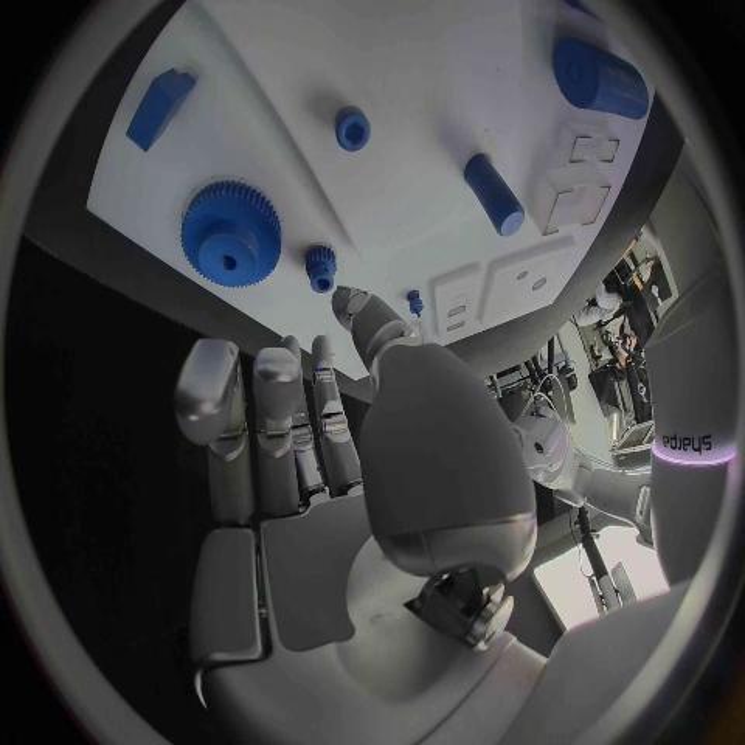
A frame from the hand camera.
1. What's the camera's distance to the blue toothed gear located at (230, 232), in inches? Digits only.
3.3
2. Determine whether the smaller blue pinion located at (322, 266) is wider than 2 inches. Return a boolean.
false
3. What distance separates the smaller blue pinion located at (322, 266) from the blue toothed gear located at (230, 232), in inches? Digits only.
2.3
